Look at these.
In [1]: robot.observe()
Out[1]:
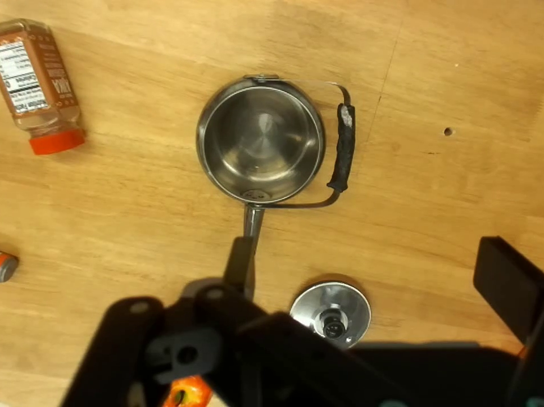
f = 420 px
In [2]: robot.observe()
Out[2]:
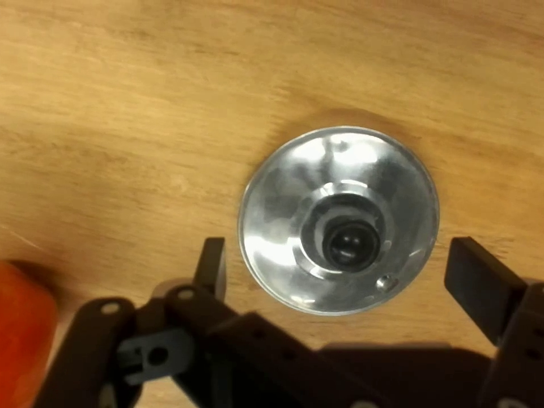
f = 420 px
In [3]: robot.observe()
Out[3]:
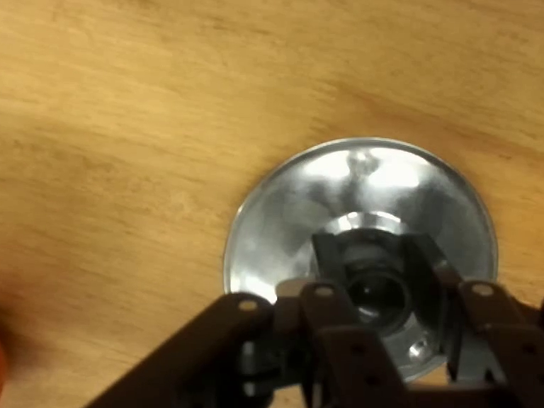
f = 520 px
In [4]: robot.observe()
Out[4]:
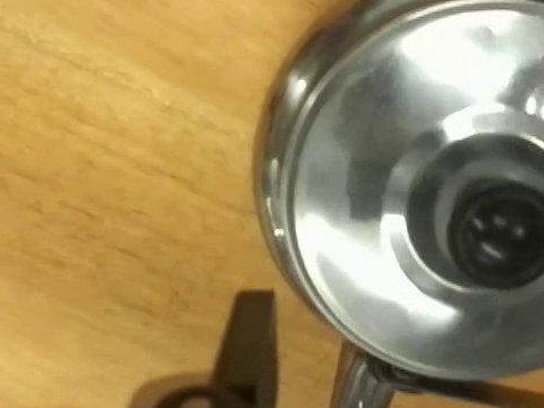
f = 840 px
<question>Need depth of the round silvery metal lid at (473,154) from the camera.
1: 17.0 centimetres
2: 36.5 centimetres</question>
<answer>1: 17.0 centimetres</answer>
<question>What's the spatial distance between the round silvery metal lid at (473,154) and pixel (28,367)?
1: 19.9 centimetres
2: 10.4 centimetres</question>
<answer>1: 19.9 centimetres</answer>
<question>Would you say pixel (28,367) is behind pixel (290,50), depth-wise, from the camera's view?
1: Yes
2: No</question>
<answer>1: Yes</answer>
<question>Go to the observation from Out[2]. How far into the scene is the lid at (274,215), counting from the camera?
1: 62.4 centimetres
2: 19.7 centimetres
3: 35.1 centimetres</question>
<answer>2: 19.7 centimetres</answer>
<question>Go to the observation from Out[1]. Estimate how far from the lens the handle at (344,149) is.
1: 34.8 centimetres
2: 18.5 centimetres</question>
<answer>1: 34.8 centimetres</answer>
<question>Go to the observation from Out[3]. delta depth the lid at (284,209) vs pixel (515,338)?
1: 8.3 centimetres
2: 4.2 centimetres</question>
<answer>1: 8.3 centimetres</answer>
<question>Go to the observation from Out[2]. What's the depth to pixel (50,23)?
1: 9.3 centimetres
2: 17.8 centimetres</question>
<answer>2: 17.8 centimetres</answer>
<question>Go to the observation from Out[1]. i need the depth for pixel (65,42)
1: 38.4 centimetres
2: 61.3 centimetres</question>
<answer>1: 38.4 centimetres</answer>
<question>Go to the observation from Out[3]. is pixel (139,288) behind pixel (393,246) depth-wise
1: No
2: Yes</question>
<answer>2: Yes</answer>
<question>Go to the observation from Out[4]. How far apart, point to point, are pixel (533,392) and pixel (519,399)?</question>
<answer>1.0 centimetres</answer>
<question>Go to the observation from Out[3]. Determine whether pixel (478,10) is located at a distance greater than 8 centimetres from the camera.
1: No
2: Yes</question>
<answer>2: Yes</answer>
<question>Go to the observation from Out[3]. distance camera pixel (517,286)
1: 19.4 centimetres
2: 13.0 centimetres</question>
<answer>1: 19.4 centimetres</answer>
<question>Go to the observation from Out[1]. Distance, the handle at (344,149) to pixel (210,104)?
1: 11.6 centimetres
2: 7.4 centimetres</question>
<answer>1: 11.6 centimetres</answer>
